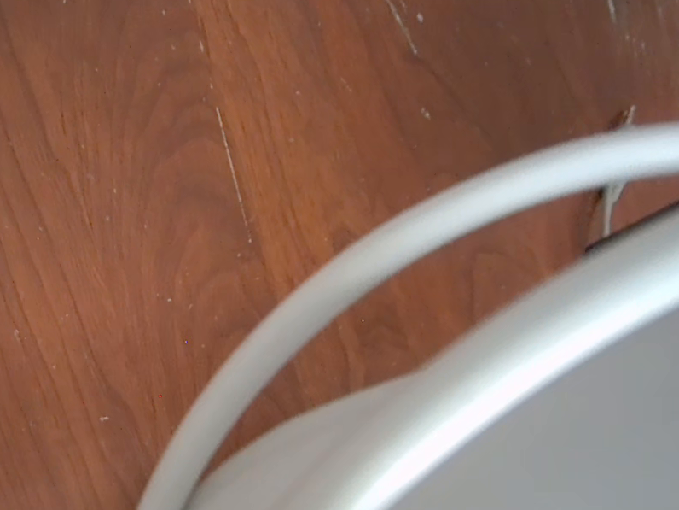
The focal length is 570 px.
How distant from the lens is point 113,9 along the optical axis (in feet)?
0.714

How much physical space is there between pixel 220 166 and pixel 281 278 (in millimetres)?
50

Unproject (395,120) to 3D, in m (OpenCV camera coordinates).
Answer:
(0.021, -0.055, 0.291)

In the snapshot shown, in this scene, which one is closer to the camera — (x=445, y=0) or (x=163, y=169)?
(x=163, y=169)

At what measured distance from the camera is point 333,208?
0.264 meters

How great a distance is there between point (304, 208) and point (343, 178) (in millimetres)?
24

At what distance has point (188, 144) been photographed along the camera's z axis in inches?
8.97

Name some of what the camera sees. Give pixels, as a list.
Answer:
- headband (575, 506)

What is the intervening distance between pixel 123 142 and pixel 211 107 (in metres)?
0.041

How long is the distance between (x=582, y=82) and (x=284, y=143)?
181 mm

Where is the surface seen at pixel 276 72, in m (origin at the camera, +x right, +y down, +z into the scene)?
(-0.028, -0.071, 0.257)

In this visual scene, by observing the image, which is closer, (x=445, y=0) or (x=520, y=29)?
(x=445, y=0)

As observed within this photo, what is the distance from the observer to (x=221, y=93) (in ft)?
0.787

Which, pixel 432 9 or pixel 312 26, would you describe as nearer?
pixel 312 26

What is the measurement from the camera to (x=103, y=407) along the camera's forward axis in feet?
0.627

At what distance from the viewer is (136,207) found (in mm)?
211

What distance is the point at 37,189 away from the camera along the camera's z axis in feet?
0.620

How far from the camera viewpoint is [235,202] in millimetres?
236
